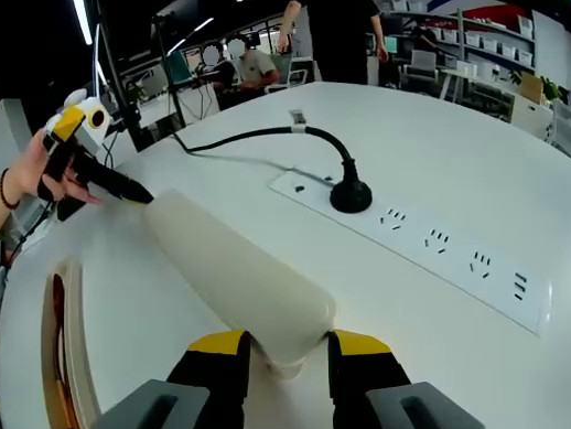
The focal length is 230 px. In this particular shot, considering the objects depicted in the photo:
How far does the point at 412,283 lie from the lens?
0.13 metres

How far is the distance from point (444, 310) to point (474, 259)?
55mm

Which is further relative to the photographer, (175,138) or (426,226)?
(175,138)

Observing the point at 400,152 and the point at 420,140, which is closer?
the point at 400,152

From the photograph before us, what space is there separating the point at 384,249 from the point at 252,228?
10.8 centimetres

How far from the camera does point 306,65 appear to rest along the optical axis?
274.9 cm

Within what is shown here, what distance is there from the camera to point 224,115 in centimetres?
56.1

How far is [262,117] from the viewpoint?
46.8cm

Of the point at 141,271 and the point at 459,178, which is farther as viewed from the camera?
the point at 459,178

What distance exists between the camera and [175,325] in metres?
0.13

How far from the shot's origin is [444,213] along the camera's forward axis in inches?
6.76

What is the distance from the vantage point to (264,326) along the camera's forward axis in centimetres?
11.6

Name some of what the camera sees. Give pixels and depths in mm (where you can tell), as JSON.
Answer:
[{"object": "white power strip", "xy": [437, 245], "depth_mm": 148}, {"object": "black cable", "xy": [260, 132]}, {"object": "white table", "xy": [470, 140], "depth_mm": 280}]

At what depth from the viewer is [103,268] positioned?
190mm

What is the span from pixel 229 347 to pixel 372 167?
0.748 ft

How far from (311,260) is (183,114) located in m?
1.85

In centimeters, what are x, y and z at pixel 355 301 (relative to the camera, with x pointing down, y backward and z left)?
(5.3, -13.0, -4.3)

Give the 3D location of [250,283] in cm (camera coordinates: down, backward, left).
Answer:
(4.3, -13.9, 2.2)
